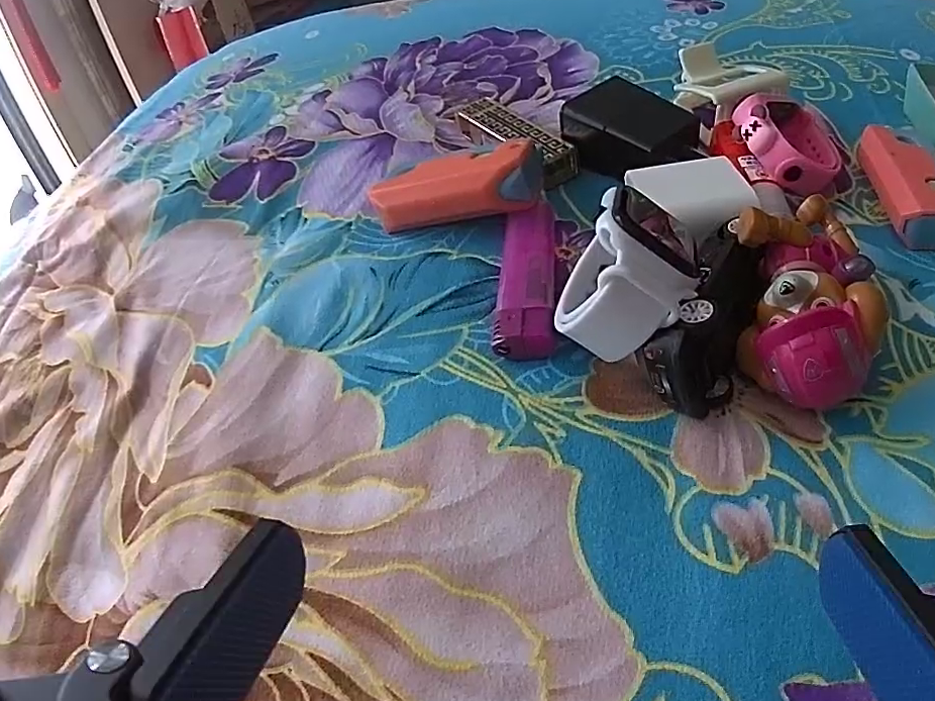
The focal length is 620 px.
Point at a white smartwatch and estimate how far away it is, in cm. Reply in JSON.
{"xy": [627, 290], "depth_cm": 16.4}
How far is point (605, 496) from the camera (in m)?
0.169
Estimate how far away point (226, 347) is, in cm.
22.4
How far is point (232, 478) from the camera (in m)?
0.184
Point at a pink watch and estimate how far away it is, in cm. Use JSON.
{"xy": [801, 162], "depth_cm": 22.4}
